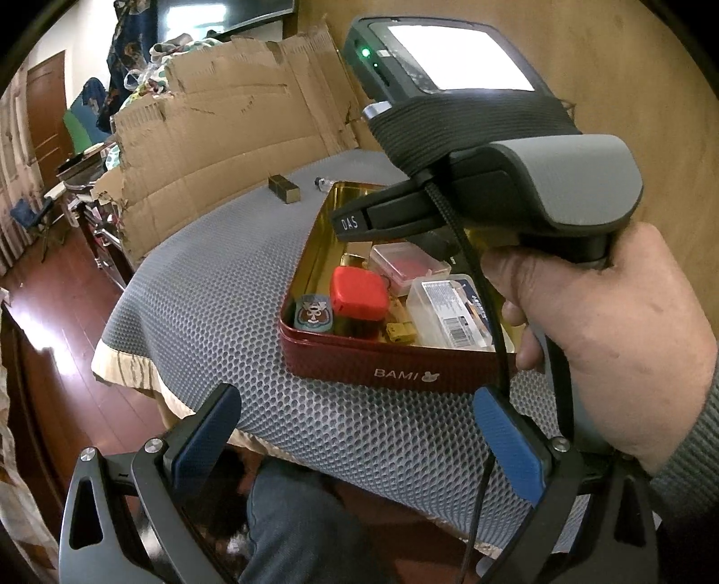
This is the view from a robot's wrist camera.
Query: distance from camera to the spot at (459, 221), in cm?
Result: 6.8 centimetres
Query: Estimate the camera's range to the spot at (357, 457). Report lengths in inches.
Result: 6.5 inches
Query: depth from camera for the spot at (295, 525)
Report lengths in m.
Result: 0.207 metres
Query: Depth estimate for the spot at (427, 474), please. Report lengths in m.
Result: 0.156 metres
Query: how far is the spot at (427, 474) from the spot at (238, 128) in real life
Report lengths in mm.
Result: 579 millimetres
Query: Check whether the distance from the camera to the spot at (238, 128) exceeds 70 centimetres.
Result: no
